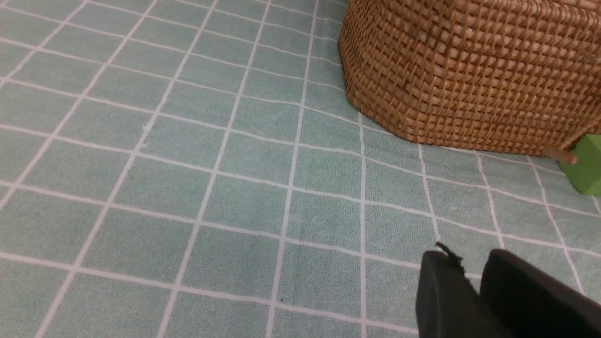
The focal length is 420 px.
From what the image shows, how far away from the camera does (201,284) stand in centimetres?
21.0

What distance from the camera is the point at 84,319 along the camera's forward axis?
0.186m

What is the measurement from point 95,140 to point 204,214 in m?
0.085

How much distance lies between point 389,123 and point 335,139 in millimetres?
48

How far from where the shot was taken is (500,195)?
0.317m

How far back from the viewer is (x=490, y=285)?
4.38 inches

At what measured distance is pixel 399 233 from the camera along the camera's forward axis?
0.266 m

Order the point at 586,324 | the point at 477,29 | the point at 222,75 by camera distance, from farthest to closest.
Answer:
the point at 222,75 → the point at 477,29 → the point at 586,324

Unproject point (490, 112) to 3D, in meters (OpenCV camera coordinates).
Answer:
(0.139, -0.046, 0.317)

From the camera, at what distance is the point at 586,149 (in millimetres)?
334

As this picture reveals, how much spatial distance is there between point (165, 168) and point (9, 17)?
0.195 m

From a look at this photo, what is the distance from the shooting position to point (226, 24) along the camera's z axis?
15.43 inches

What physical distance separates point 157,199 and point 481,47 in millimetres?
224

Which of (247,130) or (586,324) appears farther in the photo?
(247,130)

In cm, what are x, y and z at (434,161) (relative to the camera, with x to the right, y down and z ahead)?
(10.0, -1.0, 32.5)

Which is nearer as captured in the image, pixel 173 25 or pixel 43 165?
pixel 43 165

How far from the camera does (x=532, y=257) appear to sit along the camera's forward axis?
0.917ft

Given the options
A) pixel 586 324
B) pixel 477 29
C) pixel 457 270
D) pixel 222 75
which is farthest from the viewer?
pixel 222 75

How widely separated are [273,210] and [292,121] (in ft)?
0.287

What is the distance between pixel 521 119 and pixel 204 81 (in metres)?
0.243

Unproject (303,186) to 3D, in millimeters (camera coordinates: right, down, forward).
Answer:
(0, 8, 274)

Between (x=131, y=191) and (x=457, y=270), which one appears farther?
(x=131, y=191)

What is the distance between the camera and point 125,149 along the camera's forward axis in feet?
0.850
